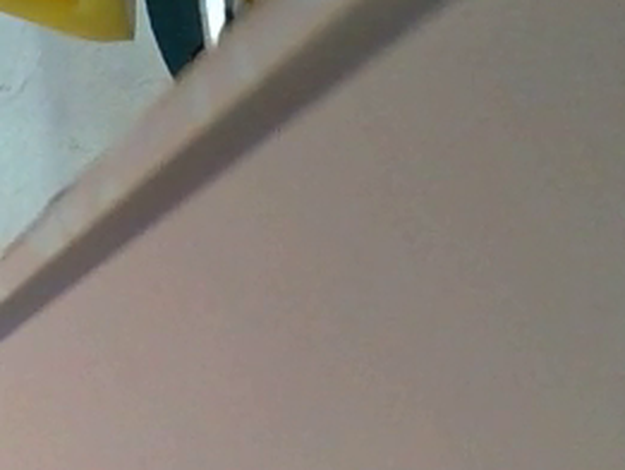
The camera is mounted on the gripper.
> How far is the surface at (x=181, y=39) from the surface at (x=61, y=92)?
32.6 cm.
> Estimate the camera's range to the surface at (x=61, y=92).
39.1 cm.
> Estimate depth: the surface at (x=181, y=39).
8.1 cm.
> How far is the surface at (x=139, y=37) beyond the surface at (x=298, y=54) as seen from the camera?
27.3 cm.
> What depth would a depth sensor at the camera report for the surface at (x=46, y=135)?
40.2 cm.
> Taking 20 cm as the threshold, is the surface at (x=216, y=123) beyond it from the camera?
No.
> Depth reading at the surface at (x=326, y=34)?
6.2 cm.
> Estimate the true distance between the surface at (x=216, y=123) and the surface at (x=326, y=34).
1.2 cm.
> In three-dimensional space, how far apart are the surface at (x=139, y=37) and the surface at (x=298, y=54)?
28.6 cm.
